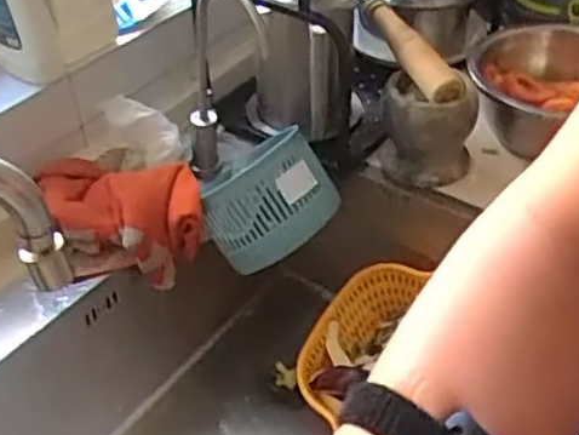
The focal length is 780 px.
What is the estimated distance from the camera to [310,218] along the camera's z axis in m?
0.832

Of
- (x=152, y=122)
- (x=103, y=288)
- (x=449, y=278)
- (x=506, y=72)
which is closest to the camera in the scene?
(x=449, y=278)

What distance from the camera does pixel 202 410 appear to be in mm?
924

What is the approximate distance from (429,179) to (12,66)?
0.465 meters

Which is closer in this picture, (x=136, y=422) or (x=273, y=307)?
(x=136, y=422)

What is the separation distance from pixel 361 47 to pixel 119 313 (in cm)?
45.6

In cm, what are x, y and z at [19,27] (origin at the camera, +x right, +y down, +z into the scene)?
(-26.3, -18.5, 73.5)

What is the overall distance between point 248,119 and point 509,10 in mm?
408

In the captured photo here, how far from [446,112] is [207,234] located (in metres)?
0.281

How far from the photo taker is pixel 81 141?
853 mm

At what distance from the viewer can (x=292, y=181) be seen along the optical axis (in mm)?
821

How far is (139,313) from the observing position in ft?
2.771

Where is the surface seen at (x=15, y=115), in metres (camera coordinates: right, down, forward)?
(-0.278, -0.103, 0.770)

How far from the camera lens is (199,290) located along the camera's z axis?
0.917 m

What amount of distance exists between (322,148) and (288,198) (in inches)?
5.34

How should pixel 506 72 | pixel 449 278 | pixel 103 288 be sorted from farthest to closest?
pixel 506 72 > pixel 103 288 > pixel 449 278

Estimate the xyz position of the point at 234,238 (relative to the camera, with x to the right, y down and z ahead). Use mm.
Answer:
(-59, 22, 843)

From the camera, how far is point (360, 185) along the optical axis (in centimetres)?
89.3

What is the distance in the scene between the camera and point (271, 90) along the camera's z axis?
3.268 ft

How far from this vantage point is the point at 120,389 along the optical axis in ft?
2.833

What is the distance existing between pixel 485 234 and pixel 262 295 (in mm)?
655

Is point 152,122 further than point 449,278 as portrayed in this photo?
Yes
